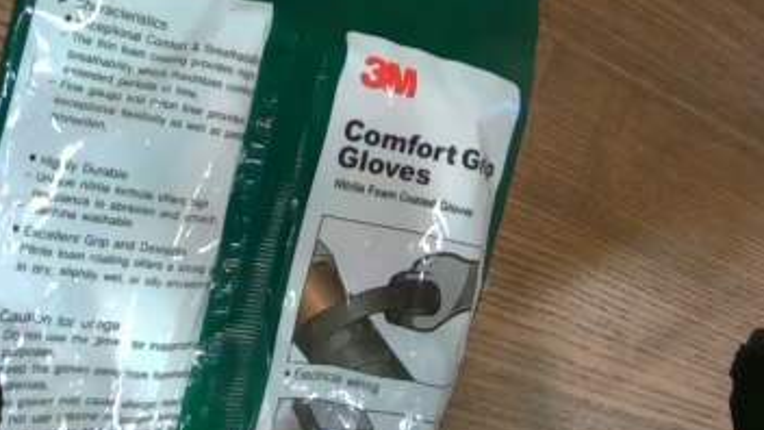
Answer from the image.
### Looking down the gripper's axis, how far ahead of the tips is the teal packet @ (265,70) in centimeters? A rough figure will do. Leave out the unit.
9

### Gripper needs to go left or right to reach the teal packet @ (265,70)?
left

